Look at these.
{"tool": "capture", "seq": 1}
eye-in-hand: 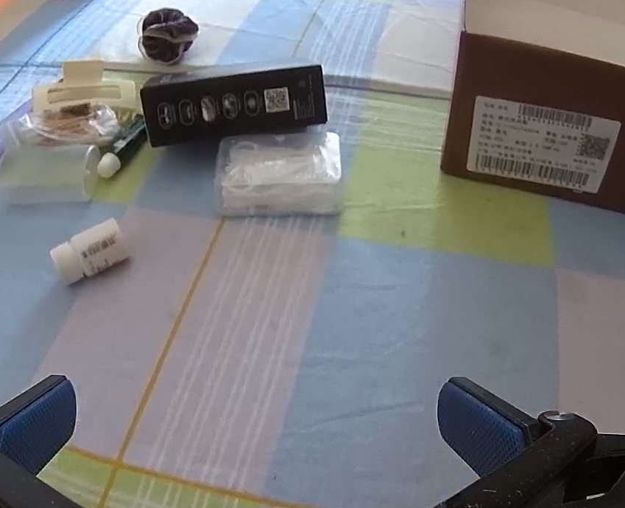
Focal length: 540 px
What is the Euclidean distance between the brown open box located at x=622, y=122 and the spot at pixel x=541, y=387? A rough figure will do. 17 cm
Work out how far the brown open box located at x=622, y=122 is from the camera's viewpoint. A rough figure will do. 31 cm
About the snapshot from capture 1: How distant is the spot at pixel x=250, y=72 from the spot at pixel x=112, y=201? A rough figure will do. 13 cm
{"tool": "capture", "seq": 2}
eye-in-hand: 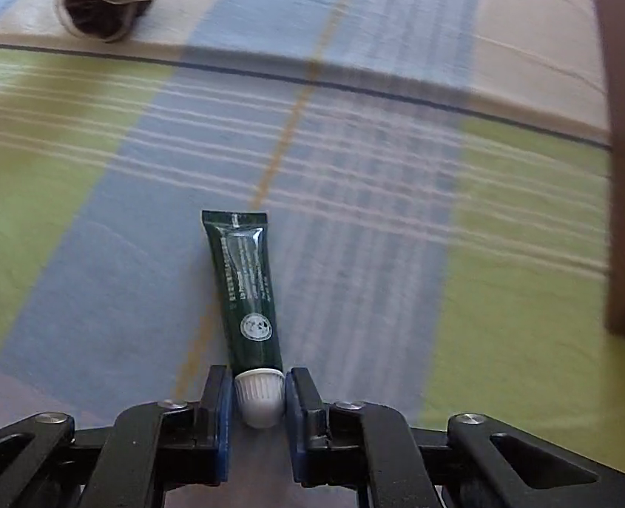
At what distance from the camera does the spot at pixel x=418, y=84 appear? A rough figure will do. 25 cm
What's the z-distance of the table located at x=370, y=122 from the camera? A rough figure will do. 24 cm
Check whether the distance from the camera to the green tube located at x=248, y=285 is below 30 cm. Yes
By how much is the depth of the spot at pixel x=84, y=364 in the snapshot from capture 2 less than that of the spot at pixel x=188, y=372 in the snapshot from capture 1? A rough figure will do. 12 cm
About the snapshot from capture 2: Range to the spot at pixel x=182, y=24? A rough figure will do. 28 cm
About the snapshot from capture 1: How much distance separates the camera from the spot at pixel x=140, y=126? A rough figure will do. 42 cm
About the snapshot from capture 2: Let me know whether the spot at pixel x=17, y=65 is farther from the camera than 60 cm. No
